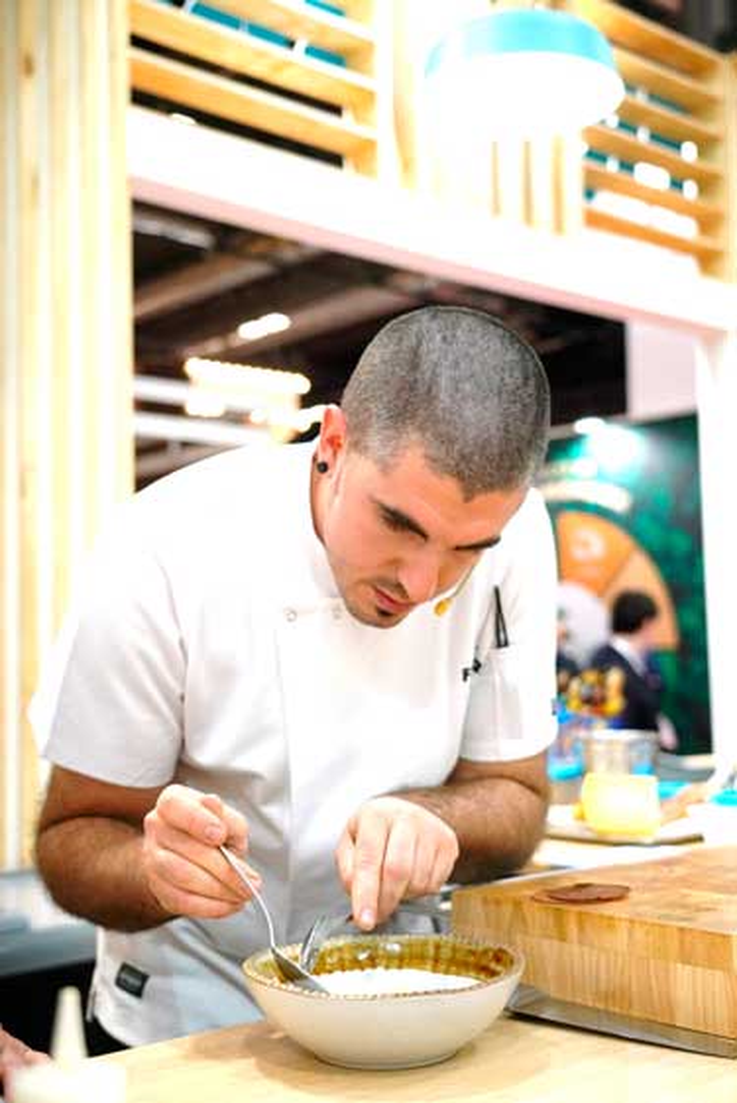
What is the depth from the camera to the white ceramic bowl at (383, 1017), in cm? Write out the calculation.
Edges: (245, 978), (520, 978)
Physical span across the line of sight ≈ 22.9 cm
Span in the image = 520 − 245 = 275 px
Focal length ≈ 1330 px
Distance = focal length × physical span / span in the image = 1330 × 22.9 / 275 = 110.8 cm
